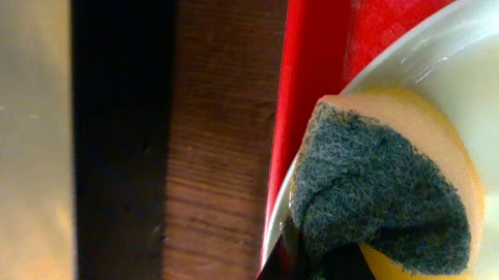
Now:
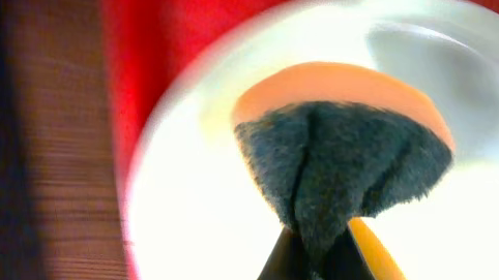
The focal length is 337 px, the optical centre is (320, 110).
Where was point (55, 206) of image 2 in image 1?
[182, 209]
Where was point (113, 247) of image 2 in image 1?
[232, 274]
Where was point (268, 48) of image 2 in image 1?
[486, 38]
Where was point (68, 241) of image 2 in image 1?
[188, 253]
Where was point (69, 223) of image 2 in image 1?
[192, 233]
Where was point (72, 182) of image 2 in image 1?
[205, 185]
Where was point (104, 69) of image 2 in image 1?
[263, 53]
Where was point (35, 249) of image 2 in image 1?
[155, 254]
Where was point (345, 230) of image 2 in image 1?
on the gripper
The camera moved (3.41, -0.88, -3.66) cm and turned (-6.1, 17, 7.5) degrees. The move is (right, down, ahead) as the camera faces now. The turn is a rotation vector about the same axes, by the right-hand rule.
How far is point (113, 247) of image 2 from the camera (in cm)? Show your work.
Same point in image 1: (232, 274)
Lens distortion: small
Without the rotation = (232, 274) rotated by (6.1, -17, -7.5) degrees = (144, 265)
Disparity in x = 144 - 113 = 31 px
Pixels from centre = 144 - 320 = -176 px
Depth = (focal length * move right - pixels from centre * move ahead) / disparity = (337 * 3.41 - (-176) * (-3.66)) / 31 = (1149.17 - 644.16) / 31 = 505.01 / 31 = 16.3 cm
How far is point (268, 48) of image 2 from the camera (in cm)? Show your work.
Same point in image 1: (486, 38)
Lens distortion: small
Without the rotation = (486, 38) rotated by (6.1, -17, -7.5) degrees = (366, -6)
Disparity in x = 366 - 268 = 98 px
Pixels from centre = 366 - 320 = 46 px
Depth = (focal length * move right - pixels from centre * move ahead) / disparity = (337 * 3.41 - 46 * (-3.66)) / 98 = (1149.17 - (-168.36)) / 98 = 1317.53 / 98 = 13.4 cm
